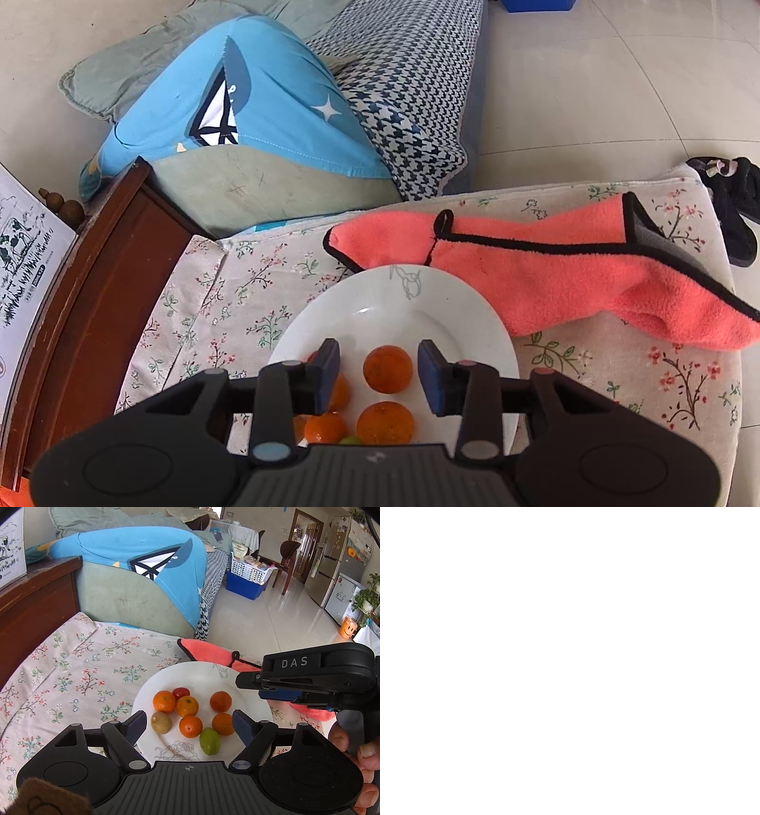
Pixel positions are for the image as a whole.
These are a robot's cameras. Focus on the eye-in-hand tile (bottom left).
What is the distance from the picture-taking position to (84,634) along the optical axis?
34.6 cm

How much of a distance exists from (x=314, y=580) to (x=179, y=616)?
135.23 inches

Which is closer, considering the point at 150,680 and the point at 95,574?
the point at 150,680

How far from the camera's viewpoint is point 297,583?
311.2cm

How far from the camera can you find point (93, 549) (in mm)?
282

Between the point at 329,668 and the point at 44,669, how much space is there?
0.398 metres

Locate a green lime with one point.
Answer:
(209, 741)

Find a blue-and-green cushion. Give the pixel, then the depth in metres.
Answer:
(133, 578), 0.324 metres

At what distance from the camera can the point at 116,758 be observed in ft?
0.219

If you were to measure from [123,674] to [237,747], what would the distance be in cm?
21.6

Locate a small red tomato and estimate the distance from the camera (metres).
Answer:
(181, 691), 0.254 metres

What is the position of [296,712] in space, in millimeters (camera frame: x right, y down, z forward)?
(200, 78, 286)

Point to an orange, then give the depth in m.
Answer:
(222, 724), 0.219 m

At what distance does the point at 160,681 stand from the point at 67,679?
0.173 m

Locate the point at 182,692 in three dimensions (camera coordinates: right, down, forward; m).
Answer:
(-0.012, 0.030, 0.254)

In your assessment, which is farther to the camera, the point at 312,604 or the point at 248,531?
the point at 312,604

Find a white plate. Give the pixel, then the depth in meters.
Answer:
[202, 675], 0.298 meters

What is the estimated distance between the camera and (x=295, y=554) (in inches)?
63.46

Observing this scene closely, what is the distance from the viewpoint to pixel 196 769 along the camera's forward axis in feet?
0.194

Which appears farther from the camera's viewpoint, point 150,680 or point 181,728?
point 150,680

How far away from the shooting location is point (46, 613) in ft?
0.884

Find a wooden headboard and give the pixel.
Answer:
(35, 602)

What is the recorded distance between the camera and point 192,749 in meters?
0.213
